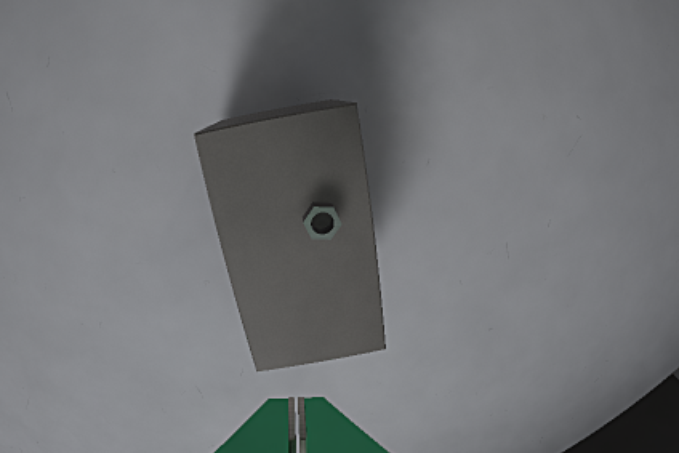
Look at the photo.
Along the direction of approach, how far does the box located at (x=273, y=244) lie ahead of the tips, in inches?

Estimated 2.3 inches.

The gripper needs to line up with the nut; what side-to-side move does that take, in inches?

Approximately 0.5 inches to the right.

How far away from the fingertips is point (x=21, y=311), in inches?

The gap is 10.1 inches.

